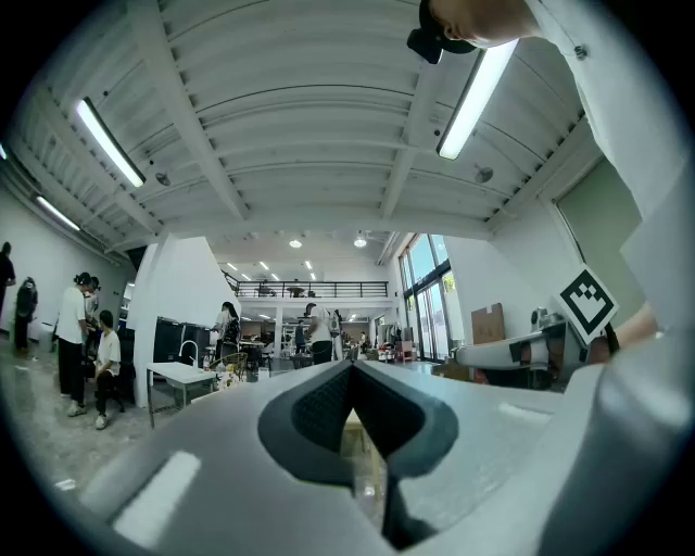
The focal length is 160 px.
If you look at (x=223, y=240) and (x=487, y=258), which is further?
(x=223, y=240)

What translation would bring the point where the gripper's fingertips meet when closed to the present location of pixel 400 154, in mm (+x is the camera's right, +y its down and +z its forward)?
(443, -1212, 1169)

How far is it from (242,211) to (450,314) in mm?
4836

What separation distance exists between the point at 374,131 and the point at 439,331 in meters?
4.848

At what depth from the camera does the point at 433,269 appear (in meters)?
4.577

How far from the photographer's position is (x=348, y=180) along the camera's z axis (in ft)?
5.456

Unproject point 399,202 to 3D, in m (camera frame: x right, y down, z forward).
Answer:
(0.615, -0.996, 1.970)

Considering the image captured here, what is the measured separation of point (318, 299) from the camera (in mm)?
6678

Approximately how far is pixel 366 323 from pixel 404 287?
8.091 feet

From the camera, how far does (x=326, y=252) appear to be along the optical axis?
7137 mm

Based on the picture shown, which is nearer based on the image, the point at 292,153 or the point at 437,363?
the point at 292,153

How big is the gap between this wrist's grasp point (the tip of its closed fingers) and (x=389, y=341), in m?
6.854

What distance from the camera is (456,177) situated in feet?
5.027

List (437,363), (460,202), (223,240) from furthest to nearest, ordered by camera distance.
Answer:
(223,240) > (437,363) > (460,202)

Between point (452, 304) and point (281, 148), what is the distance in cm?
456.4

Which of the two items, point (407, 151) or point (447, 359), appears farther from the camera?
point (447, 359)

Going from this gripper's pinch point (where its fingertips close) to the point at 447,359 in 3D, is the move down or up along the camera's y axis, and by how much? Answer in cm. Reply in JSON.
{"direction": "down", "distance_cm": 141.8}

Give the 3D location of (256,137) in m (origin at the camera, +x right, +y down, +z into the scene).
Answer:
(-0.847, -1.273, 1.074)

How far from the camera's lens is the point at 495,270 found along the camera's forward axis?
2.203 m

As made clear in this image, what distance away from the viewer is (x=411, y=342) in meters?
5.367

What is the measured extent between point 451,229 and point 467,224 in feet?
1.274

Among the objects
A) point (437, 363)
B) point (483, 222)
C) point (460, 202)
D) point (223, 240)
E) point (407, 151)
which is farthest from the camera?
point (223, 240)

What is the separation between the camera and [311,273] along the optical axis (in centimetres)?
745.6

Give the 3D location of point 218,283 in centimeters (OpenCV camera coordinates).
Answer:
(-390.8, 13.9, 407.3)

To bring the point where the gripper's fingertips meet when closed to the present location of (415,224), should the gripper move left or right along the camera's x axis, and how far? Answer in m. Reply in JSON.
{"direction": "right", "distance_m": 0.842}

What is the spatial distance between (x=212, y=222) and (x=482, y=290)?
4467mm

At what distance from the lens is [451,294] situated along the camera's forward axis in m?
3.893
